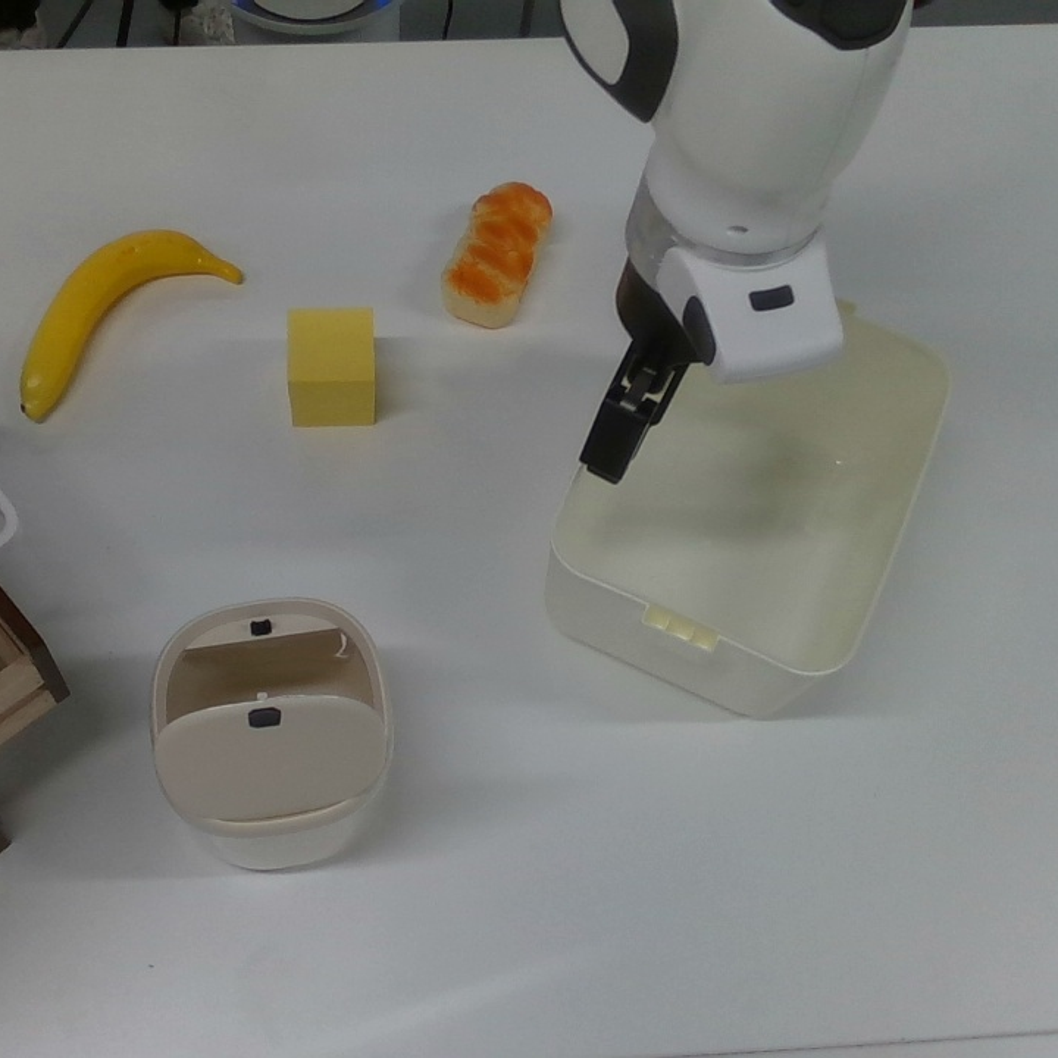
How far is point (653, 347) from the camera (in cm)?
69.6
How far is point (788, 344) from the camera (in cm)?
61.2
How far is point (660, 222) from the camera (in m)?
0.618
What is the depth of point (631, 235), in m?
0.652
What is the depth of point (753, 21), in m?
0.509
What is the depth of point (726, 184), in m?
0.572
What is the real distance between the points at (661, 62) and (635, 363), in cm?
18.5
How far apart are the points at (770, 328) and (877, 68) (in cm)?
12.9
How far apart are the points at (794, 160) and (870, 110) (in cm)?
3.5
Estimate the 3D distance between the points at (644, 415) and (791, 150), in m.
0.186
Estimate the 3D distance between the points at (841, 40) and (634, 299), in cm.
19.7
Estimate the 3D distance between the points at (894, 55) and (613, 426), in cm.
25.3
